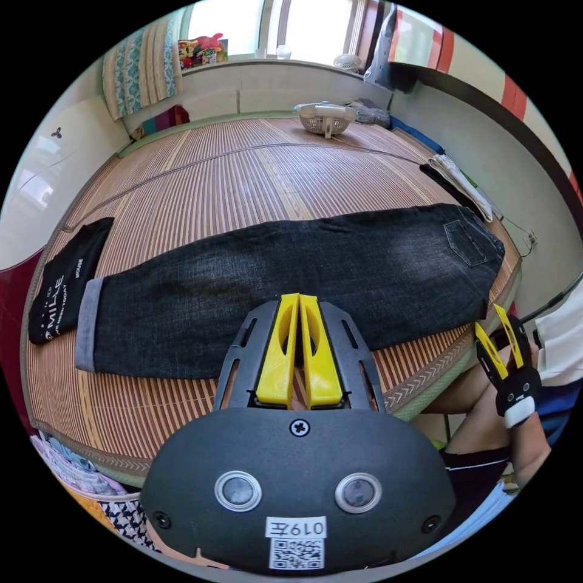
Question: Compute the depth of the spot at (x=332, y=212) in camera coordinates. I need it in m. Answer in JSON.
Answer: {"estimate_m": 0.425}

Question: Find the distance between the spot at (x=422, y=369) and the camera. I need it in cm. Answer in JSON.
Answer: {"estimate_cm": 29.6}

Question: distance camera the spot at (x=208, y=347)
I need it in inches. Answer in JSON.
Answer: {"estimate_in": 10.1}

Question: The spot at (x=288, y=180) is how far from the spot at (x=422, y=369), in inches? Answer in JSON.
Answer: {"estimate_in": 25.0}

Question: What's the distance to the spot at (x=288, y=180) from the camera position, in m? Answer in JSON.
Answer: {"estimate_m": 0.472}

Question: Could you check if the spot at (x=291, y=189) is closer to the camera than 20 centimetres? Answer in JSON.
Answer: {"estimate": false}

